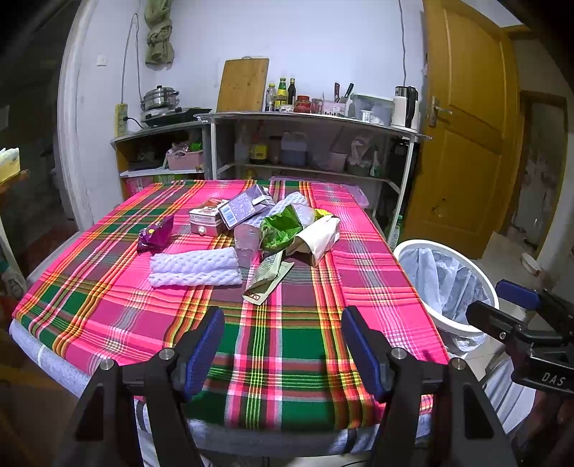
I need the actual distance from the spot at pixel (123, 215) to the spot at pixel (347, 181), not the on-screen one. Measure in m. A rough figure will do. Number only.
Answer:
1.29
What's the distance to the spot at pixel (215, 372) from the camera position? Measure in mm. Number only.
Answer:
151
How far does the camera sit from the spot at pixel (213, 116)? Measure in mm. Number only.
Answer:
920
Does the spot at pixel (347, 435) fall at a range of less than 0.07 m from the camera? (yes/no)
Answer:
no
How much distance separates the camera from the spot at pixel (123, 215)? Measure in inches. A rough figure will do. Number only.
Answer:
15
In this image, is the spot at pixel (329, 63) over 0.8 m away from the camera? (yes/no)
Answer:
yes
